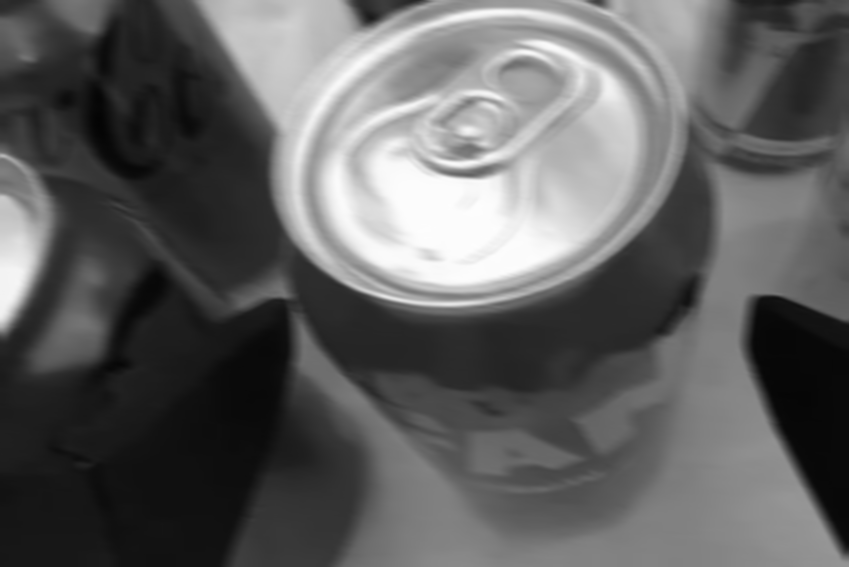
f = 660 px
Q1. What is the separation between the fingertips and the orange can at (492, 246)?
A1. 3.1 cm

